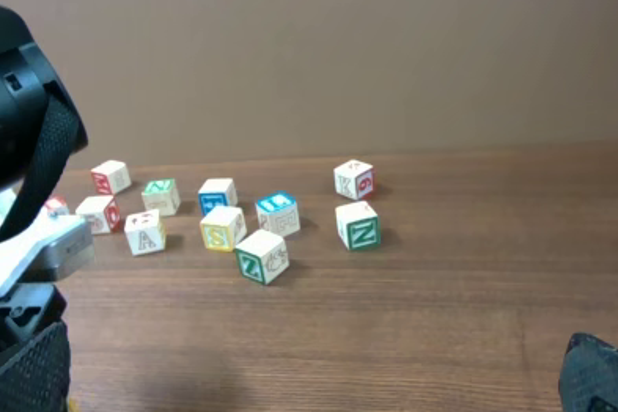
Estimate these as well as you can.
Estimate how far the top cube at pixel (354,173) sits to the left or right of the gripper tips.

Something like 3.6 centimeters to the right.

If the end effector travels 20 centimeters straight along where it's pointed, does it stop short of the pale wooden cube at pixel (224,228)? Write 1 for yes and 0 for no.

1

How far must you still advance to be level with the top cube at pixel (354,173)?

Roughly 40.2 centimeters.

Do we move right or left to line up with the pale wooden cube at pixel (224,228)?

Left for the pale wooden cube at pixel (224,228).

